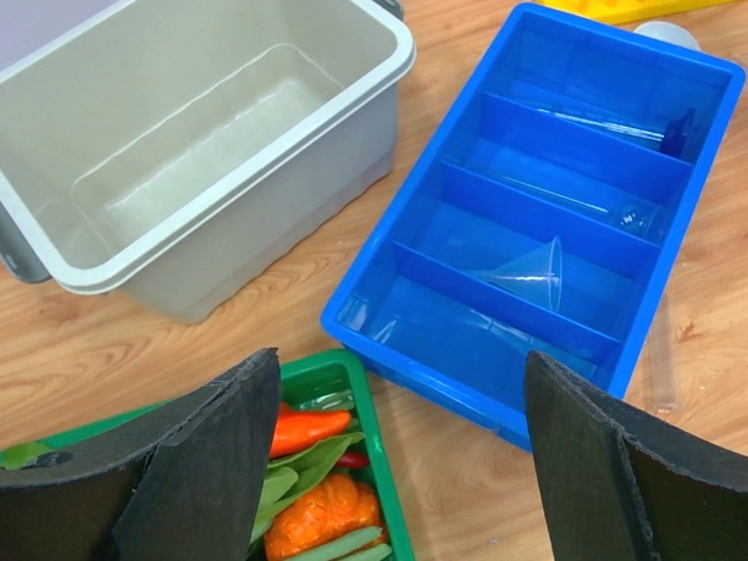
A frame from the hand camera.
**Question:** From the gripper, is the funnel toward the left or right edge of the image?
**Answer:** Right.

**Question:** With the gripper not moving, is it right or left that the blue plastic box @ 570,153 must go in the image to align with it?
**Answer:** Left.

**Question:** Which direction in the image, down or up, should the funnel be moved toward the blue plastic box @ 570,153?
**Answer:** Up.

